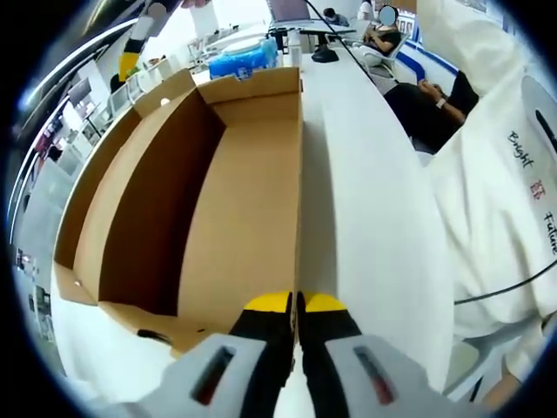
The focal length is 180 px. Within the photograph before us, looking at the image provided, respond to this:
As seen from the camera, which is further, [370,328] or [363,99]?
[363,99]

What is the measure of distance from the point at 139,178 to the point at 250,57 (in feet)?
0.77

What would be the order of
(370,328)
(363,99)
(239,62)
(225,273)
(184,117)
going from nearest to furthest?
(370,328), (225,273), (184,117), (239,62), (363,99)

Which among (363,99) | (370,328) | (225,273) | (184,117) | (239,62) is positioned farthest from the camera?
(363,99)

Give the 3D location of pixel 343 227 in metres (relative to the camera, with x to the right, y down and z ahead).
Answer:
(0.052, 0.016, 0.181)

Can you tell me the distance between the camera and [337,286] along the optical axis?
155mm

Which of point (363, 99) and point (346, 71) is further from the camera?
point (346, 71)

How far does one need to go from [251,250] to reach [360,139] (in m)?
0.21

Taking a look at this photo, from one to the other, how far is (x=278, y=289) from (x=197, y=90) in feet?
0.92

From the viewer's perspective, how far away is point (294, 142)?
23.6 cm

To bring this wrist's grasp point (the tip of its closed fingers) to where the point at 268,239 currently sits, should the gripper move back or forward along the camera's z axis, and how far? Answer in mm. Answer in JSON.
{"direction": "forward", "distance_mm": 54}

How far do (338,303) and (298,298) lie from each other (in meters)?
0.02

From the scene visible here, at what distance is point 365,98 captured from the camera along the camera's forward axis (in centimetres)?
29.7

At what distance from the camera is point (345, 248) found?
17.1 cm

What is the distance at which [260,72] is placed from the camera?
0.620ft

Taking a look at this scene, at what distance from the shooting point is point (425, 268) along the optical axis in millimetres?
150

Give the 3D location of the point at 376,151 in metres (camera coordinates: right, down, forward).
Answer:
(0.117, -0.084, 0.227)

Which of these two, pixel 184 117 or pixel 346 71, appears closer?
pixel 184 117

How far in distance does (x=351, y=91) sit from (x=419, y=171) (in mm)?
232

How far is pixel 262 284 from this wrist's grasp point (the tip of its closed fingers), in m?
0.05

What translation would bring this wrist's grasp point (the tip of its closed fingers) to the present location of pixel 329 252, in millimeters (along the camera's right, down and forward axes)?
(39, -11, 47)

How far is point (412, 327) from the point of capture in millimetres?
124

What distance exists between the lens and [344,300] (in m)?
0.15

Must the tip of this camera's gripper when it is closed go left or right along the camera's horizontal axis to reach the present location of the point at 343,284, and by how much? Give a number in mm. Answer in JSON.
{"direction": "right", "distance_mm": 50}

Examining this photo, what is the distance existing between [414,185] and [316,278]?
0.17 metres

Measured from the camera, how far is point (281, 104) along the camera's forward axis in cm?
23.5

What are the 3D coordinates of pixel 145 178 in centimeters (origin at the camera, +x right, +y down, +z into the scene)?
(-14.3, -3.2, 13.5)
